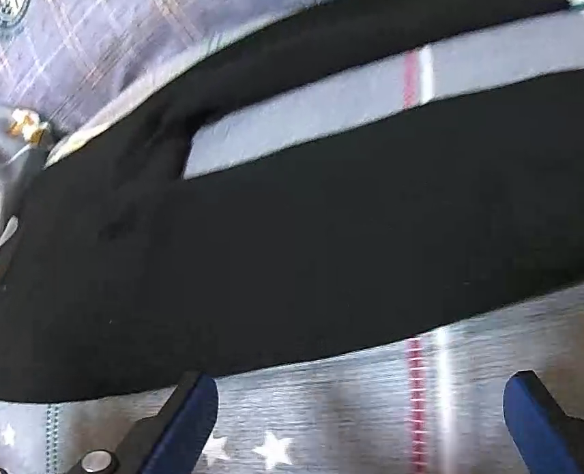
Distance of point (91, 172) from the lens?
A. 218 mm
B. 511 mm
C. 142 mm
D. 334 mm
D
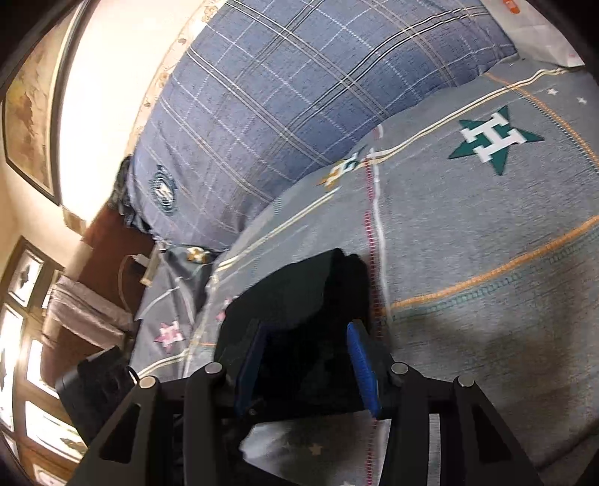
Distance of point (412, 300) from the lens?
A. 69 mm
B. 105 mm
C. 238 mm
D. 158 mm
D
